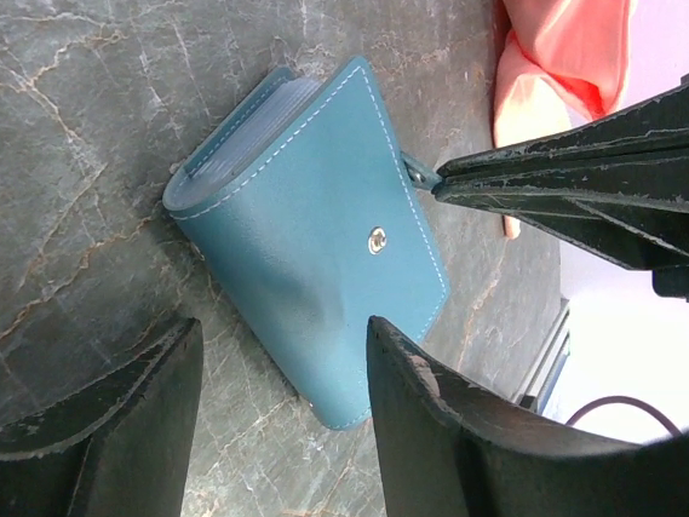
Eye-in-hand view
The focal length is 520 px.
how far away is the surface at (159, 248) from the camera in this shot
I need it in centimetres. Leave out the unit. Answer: 13.8
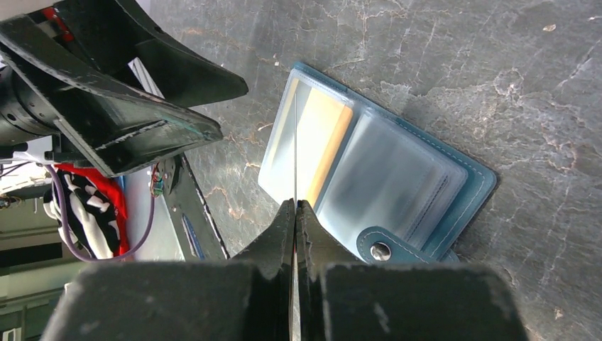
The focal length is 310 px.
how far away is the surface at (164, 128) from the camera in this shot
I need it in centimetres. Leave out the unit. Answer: 19.5
